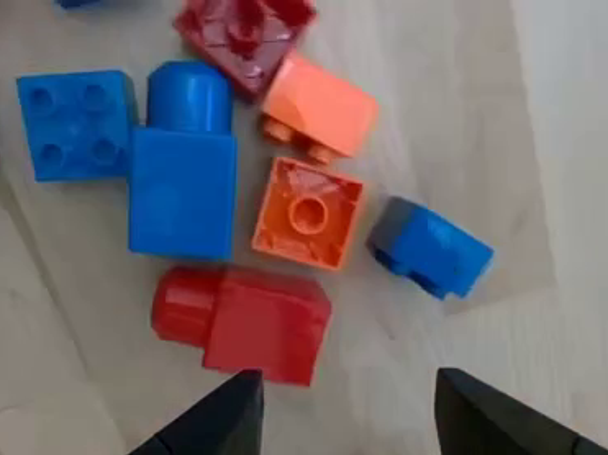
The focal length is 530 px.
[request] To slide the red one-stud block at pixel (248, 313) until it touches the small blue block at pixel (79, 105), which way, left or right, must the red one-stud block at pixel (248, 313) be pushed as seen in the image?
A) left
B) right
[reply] A)
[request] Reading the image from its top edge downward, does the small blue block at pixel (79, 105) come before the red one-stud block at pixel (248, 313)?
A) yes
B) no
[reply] A)
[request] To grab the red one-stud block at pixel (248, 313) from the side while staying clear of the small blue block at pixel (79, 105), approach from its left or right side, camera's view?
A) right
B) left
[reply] A)
